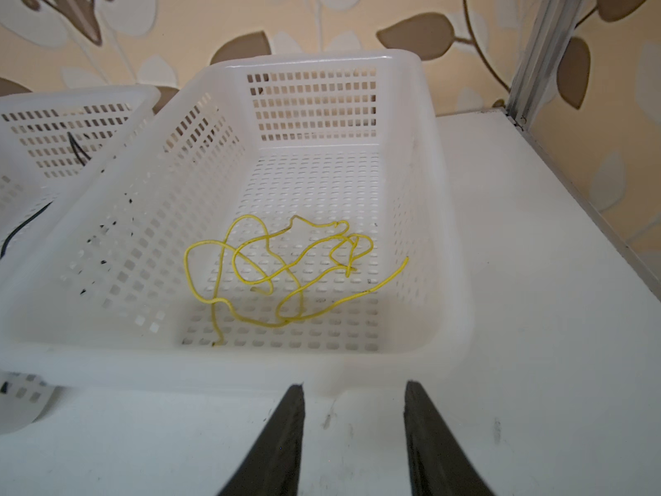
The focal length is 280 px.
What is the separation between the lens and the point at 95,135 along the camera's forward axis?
37.5cm

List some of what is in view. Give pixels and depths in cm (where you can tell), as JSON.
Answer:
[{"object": "yellow cable", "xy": [286, 320]}, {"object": "matching basket", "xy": [312, 58], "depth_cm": 33.5}]

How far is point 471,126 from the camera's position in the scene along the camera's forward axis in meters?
0.389

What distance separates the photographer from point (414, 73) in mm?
275

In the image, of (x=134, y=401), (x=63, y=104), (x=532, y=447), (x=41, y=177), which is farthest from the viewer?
(x=41, y=177)

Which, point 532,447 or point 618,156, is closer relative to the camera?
point 532,447

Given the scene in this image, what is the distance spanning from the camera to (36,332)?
17.2 centimetres

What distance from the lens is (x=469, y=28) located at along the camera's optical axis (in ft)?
1.189

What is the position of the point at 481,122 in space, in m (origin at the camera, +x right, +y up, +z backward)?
(0.226, 0.177, -0.393)

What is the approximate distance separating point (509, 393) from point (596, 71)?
38.2 centimetres

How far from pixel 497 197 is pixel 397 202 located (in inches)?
5.07

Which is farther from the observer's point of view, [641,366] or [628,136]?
[628,136]

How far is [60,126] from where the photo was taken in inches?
14.55

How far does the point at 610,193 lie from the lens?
312 millimetres

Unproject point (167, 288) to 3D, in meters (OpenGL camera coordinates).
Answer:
(-0.142, -0.033, -0.261)

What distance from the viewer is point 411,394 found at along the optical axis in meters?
0.085

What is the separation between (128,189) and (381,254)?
8.72 inches

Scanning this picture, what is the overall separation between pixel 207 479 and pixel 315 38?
452 mm
